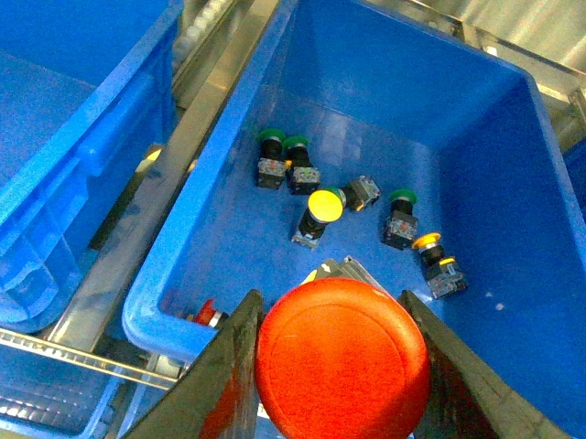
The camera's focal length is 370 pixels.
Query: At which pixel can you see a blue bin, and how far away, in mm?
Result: x=154, y=306, 187 millimeters
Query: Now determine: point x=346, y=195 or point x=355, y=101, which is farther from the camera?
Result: Point x=355, y=101
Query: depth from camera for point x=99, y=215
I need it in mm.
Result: 336 millimeters
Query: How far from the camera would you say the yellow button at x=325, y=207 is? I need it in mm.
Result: 405 millimeters
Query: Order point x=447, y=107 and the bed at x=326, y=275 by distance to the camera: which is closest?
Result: Can't see any bed
